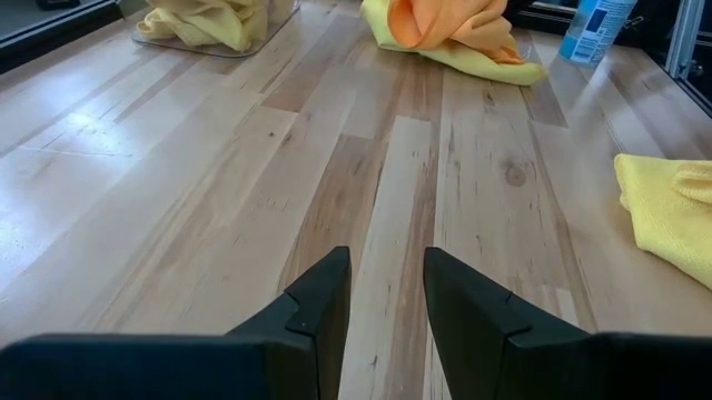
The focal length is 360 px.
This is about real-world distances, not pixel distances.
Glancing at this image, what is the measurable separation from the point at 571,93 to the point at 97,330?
0.499 m

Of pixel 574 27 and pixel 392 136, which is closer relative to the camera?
pixel 392 136

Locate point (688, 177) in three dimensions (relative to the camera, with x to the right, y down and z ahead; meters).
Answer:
(0.228, -0.019, 0.247)

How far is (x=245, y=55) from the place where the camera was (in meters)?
0.408

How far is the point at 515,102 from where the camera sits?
39.7 centimetres

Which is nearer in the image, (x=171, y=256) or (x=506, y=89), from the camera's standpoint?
(x=171, y=256)

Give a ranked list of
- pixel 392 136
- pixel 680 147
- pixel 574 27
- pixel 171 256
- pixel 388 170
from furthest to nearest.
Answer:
pixel 574 27 → pixel 680 147 → pixel 392 136 → pixel 388 170 → pixel 171 256

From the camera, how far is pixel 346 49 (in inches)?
17.74

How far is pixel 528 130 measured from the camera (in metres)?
0.359

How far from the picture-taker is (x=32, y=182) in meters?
0.243

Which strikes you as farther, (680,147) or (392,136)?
(680,147)

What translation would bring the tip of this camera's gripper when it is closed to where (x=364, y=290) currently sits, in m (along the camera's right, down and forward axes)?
(-0.007, 0.032, 0.102)

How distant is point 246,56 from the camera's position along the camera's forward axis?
1.338 ft

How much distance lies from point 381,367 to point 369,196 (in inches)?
4.89

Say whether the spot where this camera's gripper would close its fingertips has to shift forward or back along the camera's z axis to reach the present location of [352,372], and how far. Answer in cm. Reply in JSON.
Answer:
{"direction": "forward", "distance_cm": 6.8}

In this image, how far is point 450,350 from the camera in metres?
0.084

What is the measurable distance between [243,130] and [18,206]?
0.516 feet

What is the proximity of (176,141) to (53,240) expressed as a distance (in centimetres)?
11.1

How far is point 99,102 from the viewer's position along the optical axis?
317 millimetres

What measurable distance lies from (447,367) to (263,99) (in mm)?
319

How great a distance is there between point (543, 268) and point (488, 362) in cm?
19.7

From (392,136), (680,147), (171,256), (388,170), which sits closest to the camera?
(171,256)

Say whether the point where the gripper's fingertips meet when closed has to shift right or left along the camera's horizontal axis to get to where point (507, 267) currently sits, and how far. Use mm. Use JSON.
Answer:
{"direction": "right", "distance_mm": 87}

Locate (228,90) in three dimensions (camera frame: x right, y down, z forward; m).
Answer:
(-0.128, -0.112, 0.354)

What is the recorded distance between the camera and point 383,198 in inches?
10.55

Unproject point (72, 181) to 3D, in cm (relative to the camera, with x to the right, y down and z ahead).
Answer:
(-19.8, -1.5, 24.8)

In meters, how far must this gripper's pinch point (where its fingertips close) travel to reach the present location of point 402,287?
0.111
